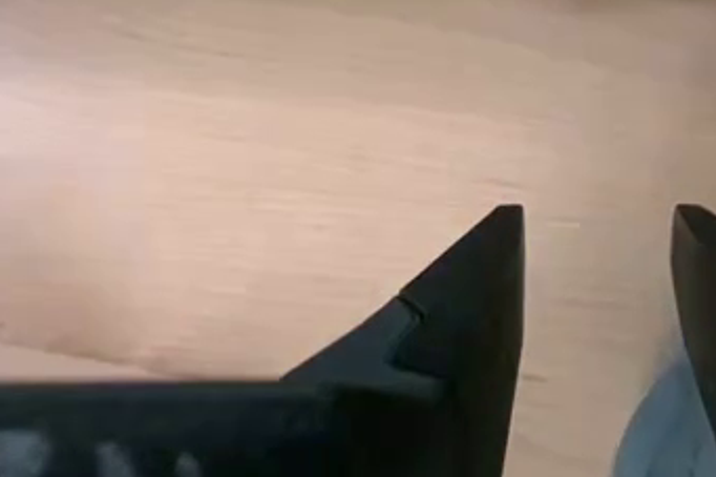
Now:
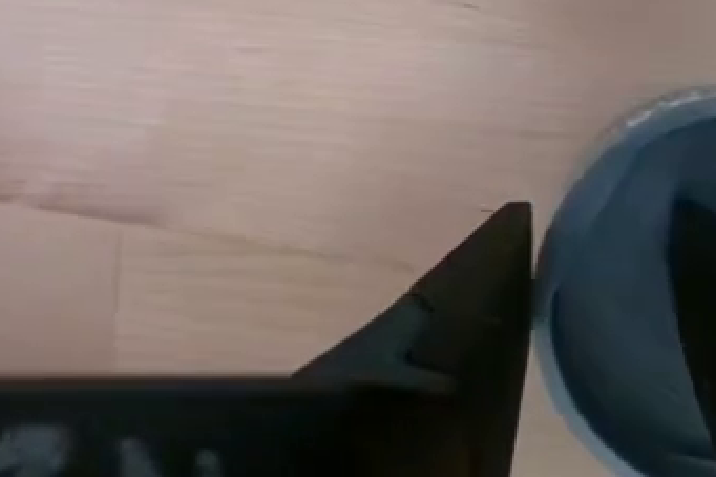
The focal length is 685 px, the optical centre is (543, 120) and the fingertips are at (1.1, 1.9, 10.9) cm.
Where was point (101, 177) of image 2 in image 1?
[196, 342]
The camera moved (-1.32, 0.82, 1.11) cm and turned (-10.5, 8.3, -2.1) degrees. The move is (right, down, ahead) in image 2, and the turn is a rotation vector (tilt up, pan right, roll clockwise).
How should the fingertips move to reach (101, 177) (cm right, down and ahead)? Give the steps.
Match in image 1: (196, 342)
Lens distortion: small
Without the rotation = (196, 342) rotated by (10.5, -8.3, 2.1) degrees = (72, 208)
Shift in y = 208 − 177 = 31 px
Pixels from centre = 208 − 120 = 88 px
Depth = (focal length × move down − pixels from centre × move ahead) / shift = (685 × 0.82 − 88 × 1.11) / 31 = (561.7 − 97.68) / 31 = 464.02 / 31 = 15.0 cm
Right of the camera = (x − centre x) × depth / focal length = (101 − 543) × 15.0 / 685 = -9.7 cm
Down from the camera = (y − centre y) × depth / focal length = (177 − 120) × 15.0 / 685 = 1.2 cm
From the fingertips = (right, down, depth) − fingertips = (-9.7, 1.2, 15.0) − (1.1, 1.9, 10.9) = (-10.8, -0.7, 4.1) cm
Between the fingers? no
